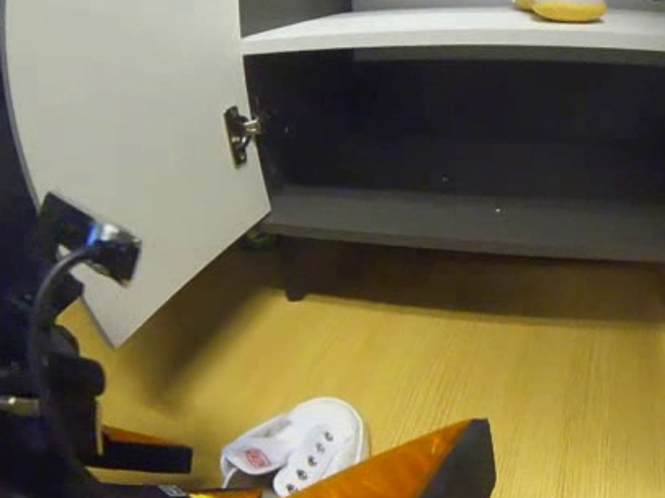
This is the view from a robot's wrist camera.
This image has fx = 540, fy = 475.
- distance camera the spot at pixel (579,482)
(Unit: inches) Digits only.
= 13.5
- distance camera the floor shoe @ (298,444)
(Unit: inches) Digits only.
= 15.0
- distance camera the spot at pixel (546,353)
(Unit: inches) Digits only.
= 18.8
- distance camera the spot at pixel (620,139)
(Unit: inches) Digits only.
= 24.7
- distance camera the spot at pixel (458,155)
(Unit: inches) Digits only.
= 25.7
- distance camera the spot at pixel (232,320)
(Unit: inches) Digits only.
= 25.2
